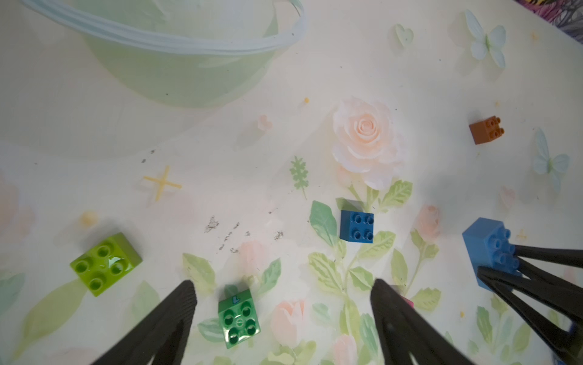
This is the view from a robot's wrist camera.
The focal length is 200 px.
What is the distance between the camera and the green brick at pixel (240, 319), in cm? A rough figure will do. 19 cm
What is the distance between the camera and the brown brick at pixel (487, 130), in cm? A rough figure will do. 31 cm
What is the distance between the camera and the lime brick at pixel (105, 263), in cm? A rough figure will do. 16 cm
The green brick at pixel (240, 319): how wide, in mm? 32 mm
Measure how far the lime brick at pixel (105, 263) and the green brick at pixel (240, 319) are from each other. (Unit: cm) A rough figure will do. 12 cm
